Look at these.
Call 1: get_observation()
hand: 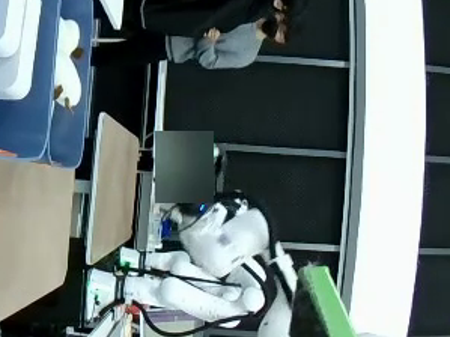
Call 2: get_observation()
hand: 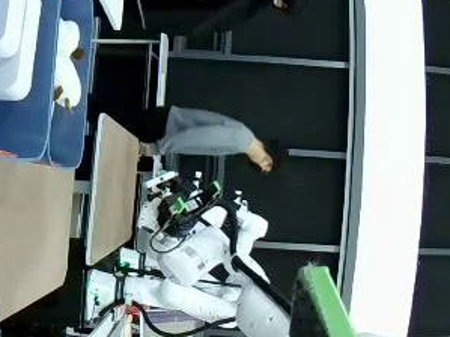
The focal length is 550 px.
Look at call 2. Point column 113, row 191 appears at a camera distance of 2.36 metres.
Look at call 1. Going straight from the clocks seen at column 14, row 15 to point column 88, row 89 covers 0.33 metres.
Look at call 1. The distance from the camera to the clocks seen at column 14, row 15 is 0.52 metres.
